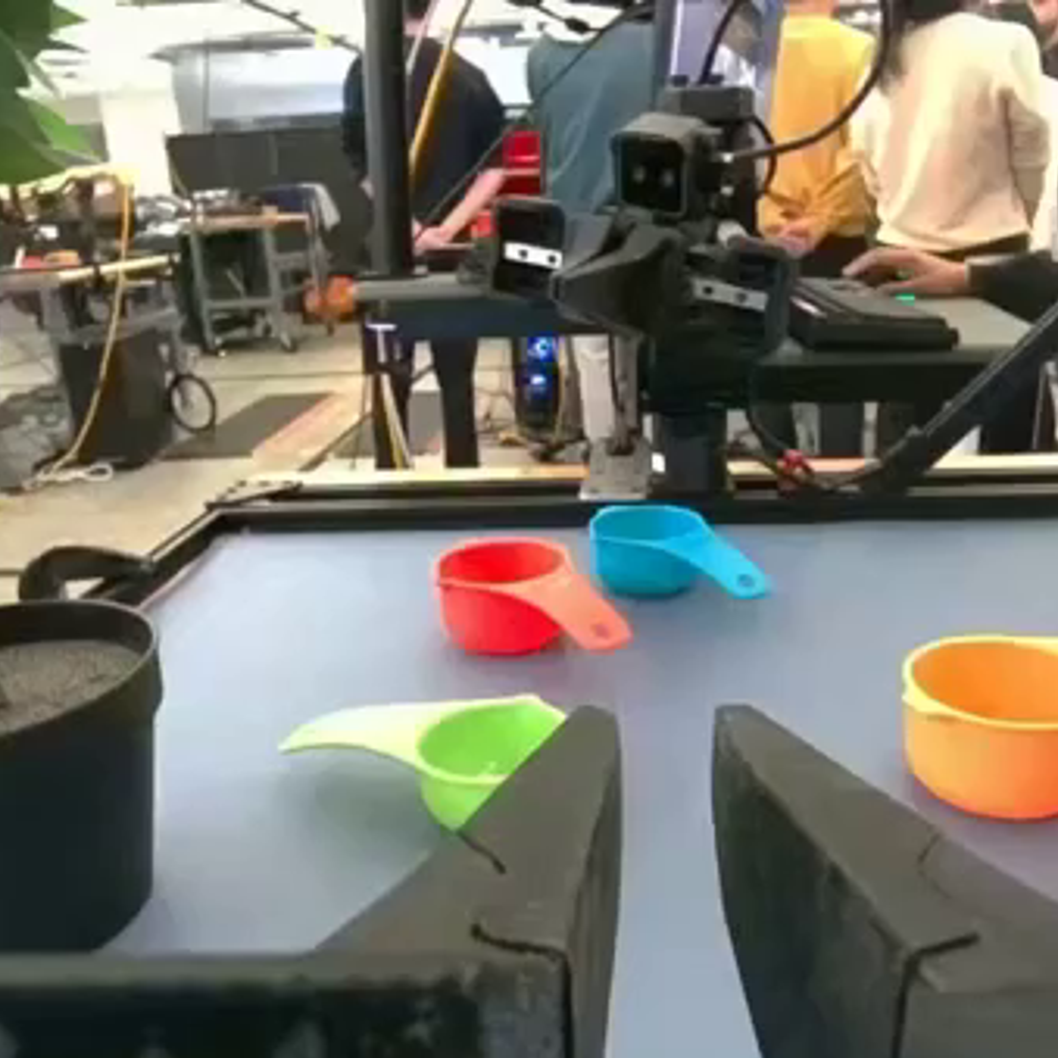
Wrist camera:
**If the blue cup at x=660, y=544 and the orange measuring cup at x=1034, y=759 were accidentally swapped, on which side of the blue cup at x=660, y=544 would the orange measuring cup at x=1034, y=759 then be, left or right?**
left

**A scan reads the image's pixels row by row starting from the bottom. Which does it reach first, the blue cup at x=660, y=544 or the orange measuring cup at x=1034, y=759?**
the orange measuring cup

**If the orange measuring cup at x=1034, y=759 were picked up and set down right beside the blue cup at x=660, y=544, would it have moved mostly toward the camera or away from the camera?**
away from the camera

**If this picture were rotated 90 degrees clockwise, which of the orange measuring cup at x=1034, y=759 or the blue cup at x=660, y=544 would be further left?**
the orange measuring cup

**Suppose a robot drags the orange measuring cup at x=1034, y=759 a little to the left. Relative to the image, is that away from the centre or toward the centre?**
toward the centre

